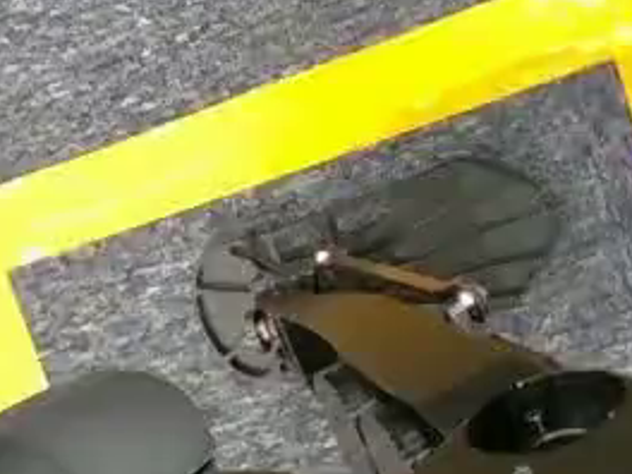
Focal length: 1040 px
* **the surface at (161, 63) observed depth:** 706 mm
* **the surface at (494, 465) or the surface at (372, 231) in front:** the surface at (494, 465)
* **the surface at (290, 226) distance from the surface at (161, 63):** 144 mm
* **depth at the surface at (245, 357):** 735 mm
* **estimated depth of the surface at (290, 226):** 705 mm
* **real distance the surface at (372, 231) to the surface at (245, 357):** 130 mm
